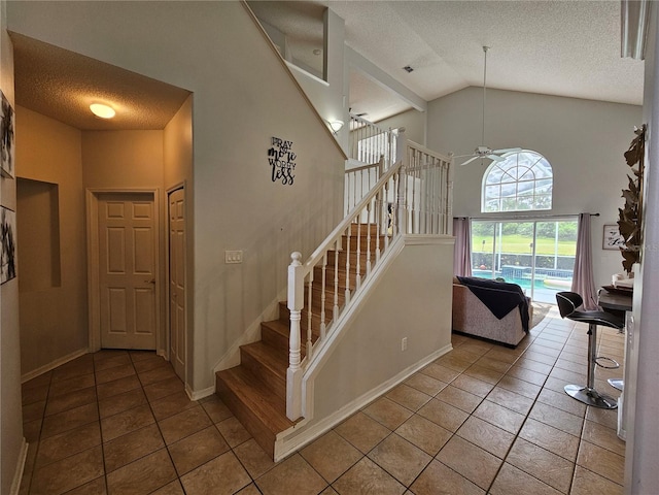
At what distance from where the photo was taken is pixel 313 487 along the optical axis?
166cm

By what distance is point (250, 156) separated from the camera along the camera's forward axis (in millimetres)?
2703

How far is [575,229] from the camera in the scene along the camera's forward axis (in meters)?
6.23

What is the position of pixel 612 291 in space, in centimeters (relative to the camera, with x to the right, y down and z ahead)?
(245, 38, 244)

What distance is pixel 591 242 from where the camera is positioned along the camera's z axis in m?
5.92

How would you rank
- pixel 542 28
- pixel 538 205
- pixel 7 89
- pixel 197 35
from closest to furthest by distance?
1. pixel 7 89
2. pixel 197 35
3. pixel 542 28
4. pixel 538 205

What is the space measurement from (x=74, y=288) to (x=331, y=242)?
125 inches

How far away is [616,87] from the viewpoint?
16.4 ft

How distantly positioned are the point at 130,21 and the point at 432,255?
336 cm

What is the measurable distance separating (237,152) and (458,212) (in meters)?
6.75

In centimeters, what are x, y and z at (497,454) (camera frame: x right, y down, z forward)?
(115, 141, 193)

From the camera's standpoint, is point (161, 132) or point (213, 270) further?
point (161, 132)

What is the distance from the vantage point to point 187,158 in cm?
249

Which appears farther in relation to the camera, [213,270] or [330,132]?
[330,132]

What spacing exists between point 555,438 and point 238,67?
4010 mm

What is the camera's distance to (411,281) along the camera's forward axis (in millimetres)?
2916

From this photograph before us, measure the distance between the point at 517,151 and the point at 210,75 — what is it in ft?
17.4

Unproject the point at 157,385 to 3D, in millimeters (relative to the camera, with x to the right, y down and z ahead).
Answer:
(-1663, 1326, 2713)

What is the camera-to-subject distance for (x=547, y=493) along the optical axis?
1.63 metres

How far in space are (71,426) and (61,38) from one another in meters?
2.71

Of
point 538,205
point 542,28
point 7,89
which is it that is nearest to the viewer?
point 7,89

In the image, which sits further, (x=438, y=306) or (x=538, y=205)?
(x=538, y=205)

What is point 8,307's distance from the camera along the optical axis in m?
1.62
